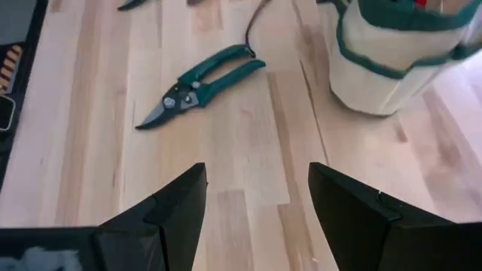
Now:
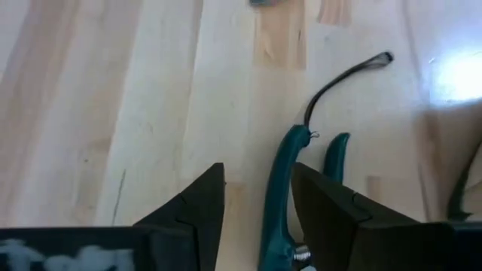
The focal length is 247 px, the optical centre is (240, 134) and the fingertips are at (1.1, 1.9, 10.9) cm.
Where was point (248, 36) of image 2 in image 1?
[189, 22]
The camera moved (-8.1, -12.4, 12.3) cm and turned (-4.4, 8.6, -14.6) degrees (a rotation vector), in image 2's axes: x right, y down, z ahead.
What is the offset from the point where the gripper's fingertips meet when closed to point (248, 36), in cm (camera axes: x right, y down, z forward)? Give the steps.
Match in image 1: (189, 22)
Lens distortion: small
With the camera's turn undone = (189, 22) rotated by (4.4, -8.6, 14.6) degrees = (182, -21)
Disparity in x = 182 - 248 = -66 px
Pixels from centre = 182 - 240 = -58 px
Depth = (focal length * move right - pixels from centre * move ahead) / disparity = (247 * (-8.1) - (-58) * 12.3) / (-66) = (-2000.7 - (-713.4)) / (-66) = -1287.3 / (-66) = 19.5 cm
Right of the camera = (x - centre x) * depth / focal length = (248 - 240) * 19.5 / 247 = 0.6 cm
Down from the camera = (y - centre y) * depth / focal length = (36 - 134) * 19.5 / 247 = -7.7 cm
From the fingertips = (right, down, depth) - fingertips = (0.6, -7.7, 19.5) - (1.1, 1.9, 10.9) = (-0.5, -9.6, 8.6) cm
Would closing now pinch that exact spot? no
